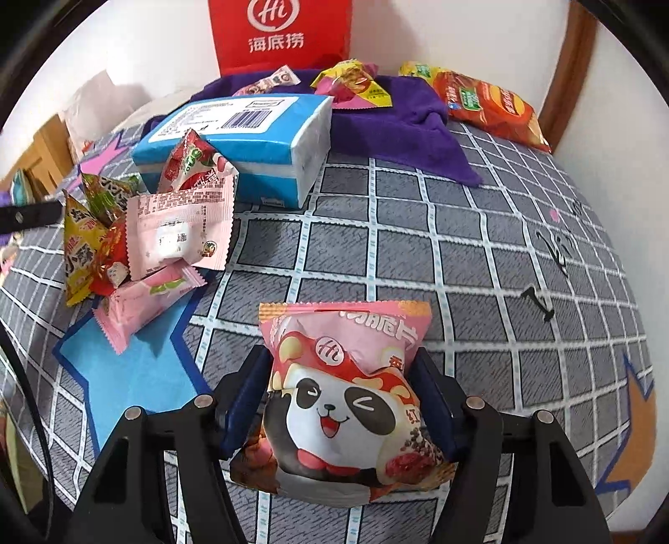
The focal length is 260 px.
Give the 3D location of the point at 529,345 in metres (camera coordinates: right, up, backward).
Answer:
(0.114, -0.037, -0.121)

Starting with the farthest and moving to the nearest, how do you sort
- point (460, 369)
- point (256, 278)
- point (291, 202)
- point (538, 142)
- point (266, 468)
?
point (538, 142) → point (291, 202) → point (256, 278) → point (460, 369) → point (266, 468)

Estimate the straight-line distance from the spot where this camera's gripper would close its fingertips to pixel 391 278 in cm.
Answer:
5.3

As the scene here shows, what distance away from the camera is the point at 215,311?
0.129 metres

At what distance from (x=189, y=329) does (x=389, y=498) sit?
0.437ft

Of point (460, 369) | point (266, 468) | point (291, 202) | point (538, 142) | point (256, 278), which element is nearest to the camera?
point (266, 468)

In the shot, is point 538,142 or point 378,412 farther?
point 538,142

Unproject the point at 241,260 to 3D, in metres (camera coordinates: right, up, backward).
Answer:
(-0.060, 0.015, -0.150)

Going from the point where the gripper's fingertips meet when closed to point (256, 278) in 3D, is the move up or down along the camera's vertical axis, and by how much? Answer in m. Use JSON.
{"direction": "up", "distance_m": 0.040}

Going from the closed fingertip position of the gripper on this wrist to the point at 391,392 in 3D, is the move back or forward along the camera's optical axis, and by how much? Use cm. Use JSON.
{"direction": "back", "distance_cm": 5.3}

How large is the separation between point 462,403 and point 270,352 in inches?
2.96

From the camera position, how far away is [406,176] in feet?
0.656

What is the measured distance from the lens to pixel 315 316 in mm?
100

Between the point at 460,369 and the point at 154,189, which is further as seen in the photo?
the point at 154,189

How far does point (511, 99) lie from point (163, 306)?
1.596 ft

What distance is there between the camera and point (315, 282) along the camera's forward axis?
14.4 cm

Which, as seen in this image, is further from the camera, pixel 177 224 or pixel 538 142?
pixel 538 142

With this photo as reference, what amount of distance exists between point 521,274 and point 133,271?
0.256m

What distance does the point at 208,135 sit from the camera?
133 mm

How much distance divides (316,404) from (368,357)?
0.087 feet

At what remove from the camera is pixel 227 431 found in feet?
0.203

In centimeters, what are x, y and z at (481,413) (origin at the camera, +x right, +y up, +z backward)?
(4.5, -4.1, -6.5)

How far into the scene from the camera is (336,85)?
23.7cm

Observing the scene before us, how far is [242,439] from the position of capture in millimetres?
65

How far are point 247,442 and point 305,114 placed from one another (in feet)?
0.592

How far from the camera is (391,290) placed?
0.142 metres

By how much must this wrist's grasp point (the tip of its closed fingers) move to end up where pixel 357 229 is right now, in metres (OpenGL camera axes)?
(0.010, 0.072, -0.033)
